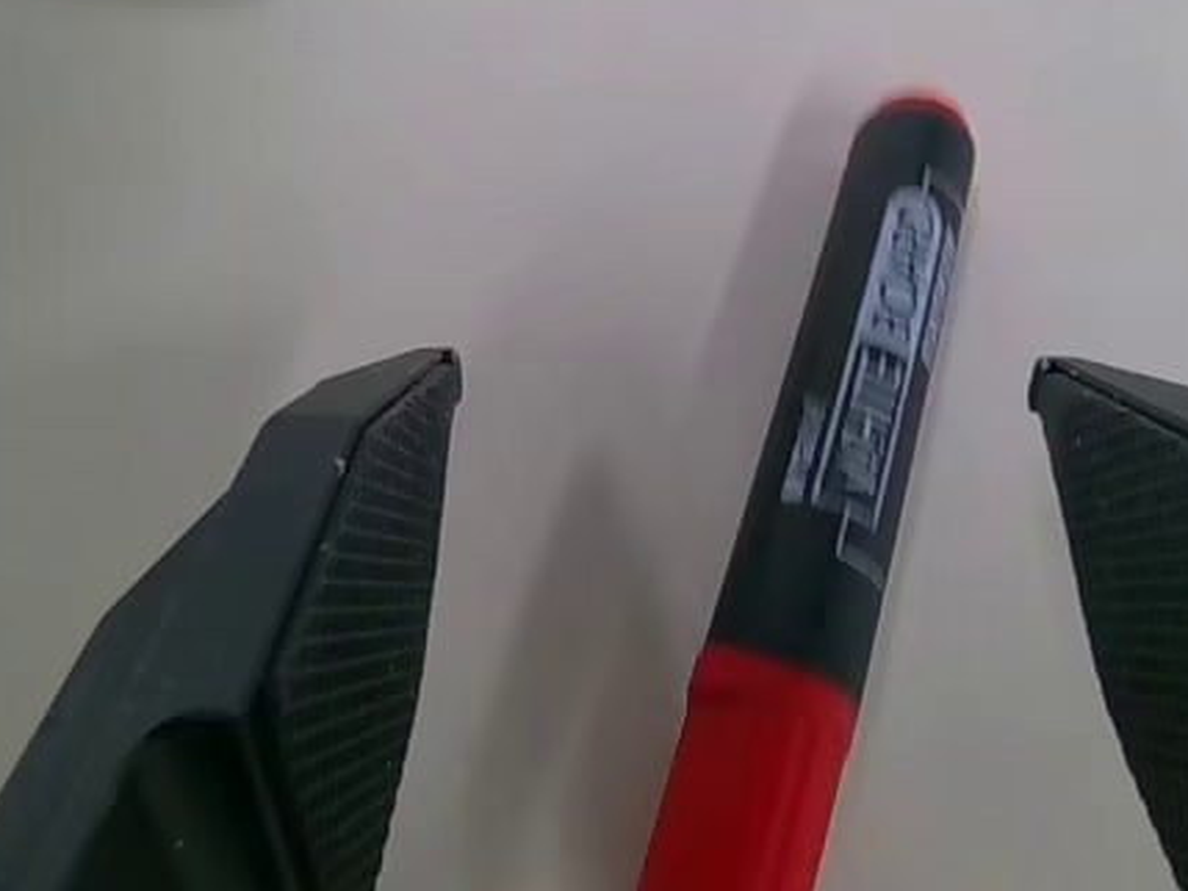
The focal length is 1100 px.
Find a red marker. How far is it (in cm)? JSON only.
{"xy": [738, 845], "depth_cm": 10.4}
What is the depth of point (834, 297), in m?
0.138
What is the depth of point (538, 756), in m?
0.116
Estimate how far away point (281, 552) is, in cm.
6.5
